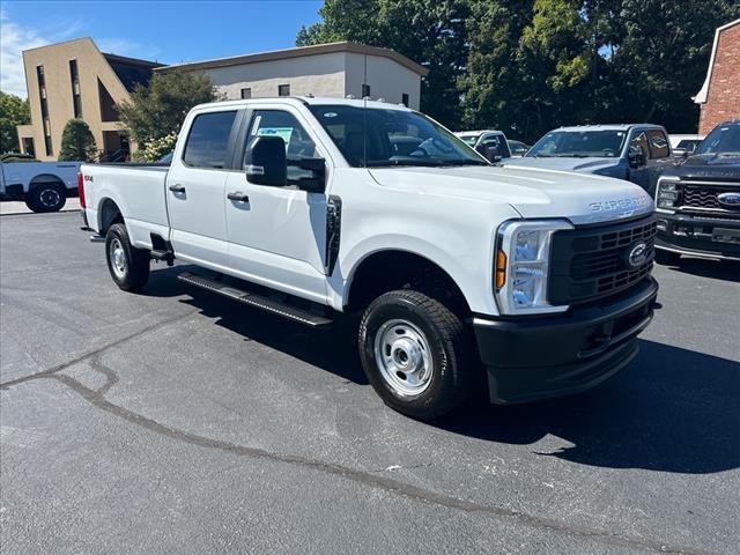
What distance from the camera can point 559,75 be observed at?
106 feet

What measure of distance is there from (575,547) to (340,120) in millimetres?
3249

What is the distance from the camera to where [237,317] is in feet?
19.7

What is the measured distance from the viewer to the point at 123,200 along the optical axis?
21.2 ft

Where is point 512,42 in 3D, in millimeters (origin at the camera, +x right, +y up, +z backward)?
(8330, 13725, -33281)

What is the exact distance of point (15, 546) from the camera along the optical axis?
2.57 m

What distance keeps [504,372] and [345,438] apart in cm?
106

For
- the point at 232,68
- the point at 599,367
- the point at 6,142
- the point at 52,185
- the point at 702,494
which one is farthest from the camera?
the point at 6,142

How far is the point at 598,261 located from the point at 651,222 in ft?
2.55

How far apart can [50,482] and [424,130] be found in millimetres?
3718

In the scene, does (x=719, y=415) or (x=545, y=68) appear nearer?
(x=719, y=415)

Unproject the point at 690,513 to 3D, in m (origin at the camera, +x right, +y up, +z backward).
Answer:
(1.54, -1.13, -2.73)

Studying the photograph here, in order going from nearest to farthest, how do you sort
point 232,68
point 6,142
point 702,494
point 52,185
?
point 702,494 < point 52,185 < point 232,68 < point 6,142

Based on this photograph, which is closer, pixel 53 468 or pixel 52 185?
pixel 53 468

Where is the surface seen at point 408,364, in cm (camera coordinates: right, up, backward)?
(25, -56, -367)

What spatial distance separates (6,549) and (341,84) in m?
25.5

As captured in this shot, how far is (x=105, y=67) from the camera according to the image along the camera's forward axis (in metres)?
36.5

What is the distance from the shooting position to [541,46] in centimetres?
3188

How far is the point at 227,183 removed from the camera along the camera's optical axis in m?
4.81

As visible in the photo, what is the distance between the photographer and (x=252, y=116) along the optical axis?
4.85m

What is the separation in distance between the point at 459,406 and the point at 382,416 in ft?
1.71

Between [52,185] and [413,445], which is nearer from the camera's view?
[413,445]

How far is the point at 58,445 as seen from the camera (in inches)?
135
